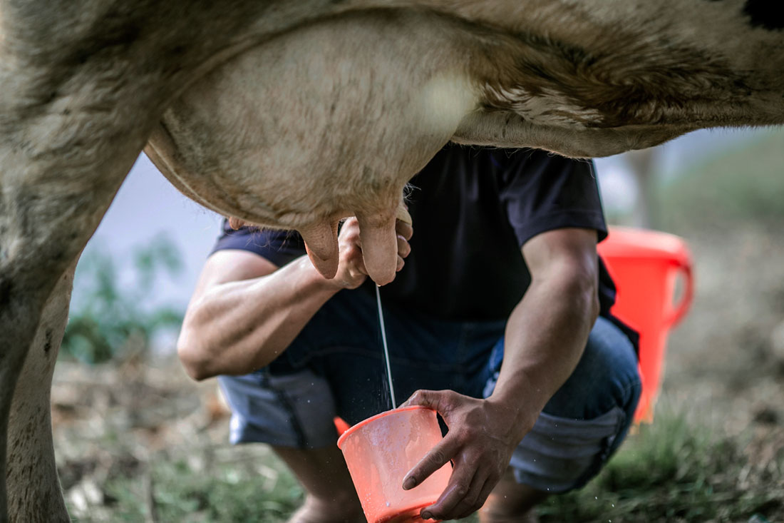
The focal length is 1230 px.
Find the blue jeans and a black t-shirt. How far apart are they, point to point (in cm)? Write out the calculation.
Blue jeans: pixel (432, 364), depth ≈ 152.2 cm
Black t-shirt: pixel (473, 229), depth ≈ 151.0 cm
Offset across the image ≈ 17.4 cm
Depth offset = 152.2 - 151.0 = 1.2 cm
Total distance = √(offset across the image² + depth offset²) = √(17.4² + 1.2²) = 17.4 cm
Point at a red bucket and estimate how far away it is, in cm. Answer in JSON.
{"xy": [648, 296], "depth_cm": 206.1}
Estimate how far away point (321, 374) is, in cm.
152.7
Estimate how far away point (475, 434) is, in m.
1.170
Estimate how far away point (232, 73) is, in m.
0.981
